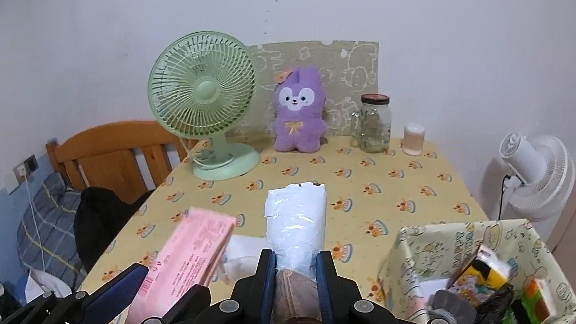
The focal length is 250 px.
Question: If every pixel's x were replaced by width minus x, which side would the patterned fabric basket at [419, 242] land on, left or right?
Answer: Left.

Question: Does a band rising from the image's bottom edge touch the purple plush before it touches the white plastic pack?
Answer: No.

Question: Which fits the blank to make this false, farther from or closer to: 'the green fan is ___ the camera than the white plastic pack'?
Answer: Closer to.

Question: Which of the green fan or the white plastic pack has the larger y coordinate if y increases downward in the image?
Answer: The white plastic pack.

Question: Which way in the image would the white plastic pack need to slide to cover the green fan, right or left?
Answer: Left.

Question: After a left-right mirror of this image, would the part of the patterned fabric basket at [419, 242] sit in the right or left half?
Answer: Left.

